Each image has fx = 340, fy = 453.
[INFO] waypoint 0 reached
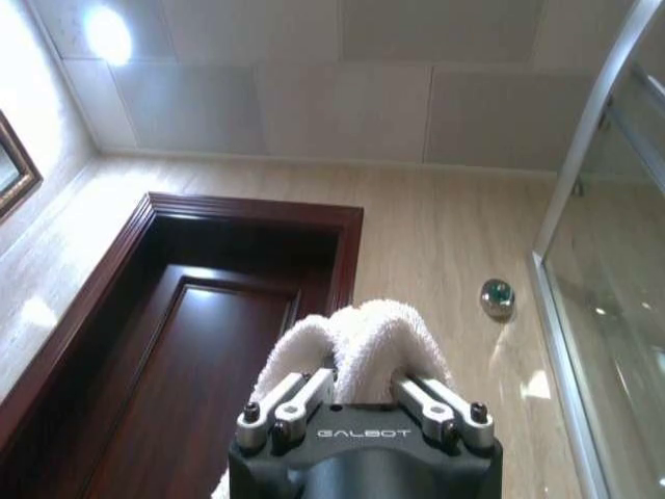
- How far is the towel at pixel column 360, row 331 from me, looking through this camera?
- ~7.1 in.
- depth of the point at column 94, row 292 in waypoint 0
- ~40.1 in.
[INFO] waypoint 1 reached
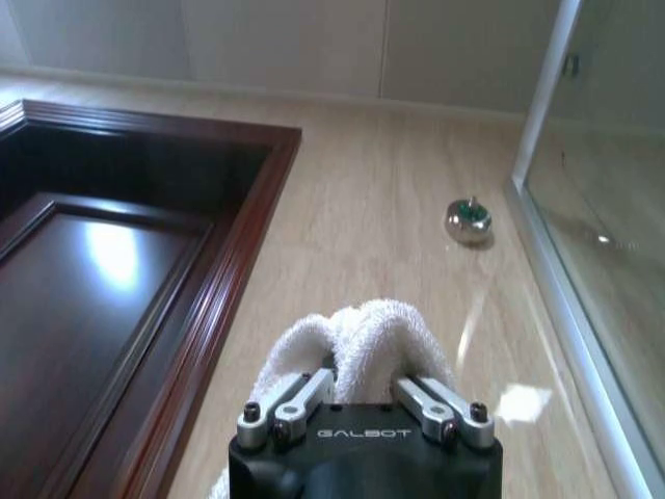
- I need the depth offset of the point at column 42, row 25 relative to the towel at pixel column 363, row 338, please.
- ~36.6 in.
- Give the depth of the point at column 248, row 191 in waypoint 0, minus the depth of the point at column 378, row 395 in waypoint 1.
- 43.6 in.
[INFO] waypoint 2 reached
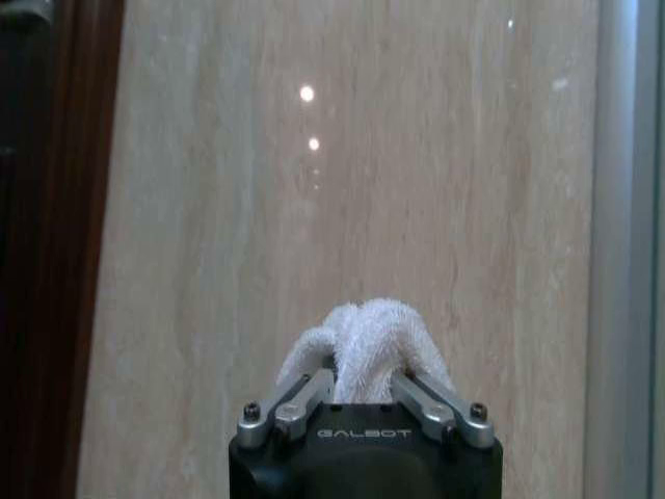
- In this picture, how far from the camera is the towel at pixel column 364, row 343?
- ~6.9 in.
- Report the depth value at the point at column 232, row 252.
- ~10.9 in.
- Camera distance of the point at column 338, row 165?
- ~11.0 in.
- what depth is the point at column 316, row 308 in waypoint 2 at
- ~10.8 in.
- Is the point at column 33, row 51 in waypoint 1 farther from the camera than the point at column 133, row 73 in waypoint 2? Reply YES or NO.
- YES.
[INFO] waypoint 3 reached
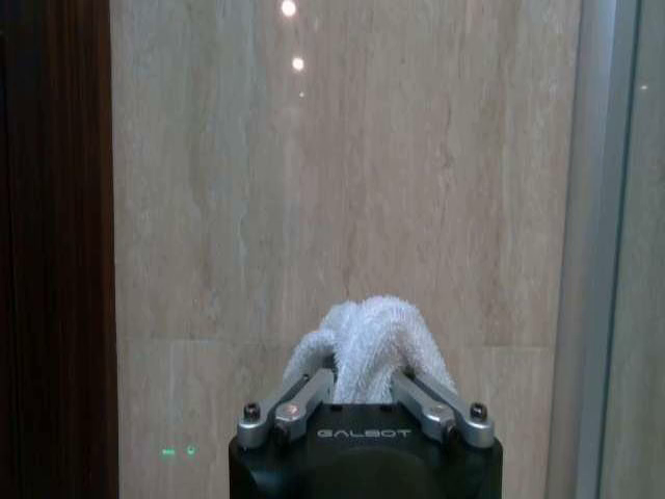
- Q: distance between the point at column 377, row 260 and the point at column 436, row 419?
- ~9.9 in.
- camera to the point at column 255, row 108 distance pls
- ~14.4 in.
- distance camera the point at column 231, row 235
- ~14.7 in.
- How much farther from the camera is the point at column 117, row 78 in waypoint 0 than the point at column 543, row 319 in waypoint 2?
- 40.9 in.
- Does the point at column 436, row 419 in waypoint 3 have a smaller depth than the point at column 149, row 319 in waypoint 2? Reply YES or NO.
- YES.
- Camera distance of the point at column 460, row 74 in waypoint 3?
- ~14.7 in.
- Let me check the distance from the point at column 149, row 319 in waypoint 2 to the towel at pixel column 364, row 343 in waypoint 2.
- ~7.6 in.
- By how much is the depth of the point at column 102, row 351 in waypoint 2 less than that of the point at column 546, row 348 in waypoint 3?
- 4.6 in.
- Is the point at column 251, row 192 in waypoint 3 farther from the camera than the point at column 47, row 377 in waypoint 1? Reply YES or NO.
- NO.
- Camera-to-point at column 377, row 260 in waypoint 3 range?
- ~15.0 in.
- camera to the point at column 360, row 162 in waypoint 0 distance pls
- ~51.5 in.
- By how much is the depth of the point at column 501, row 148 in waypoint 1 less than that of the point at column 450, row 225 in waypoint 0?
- 7.3 in.
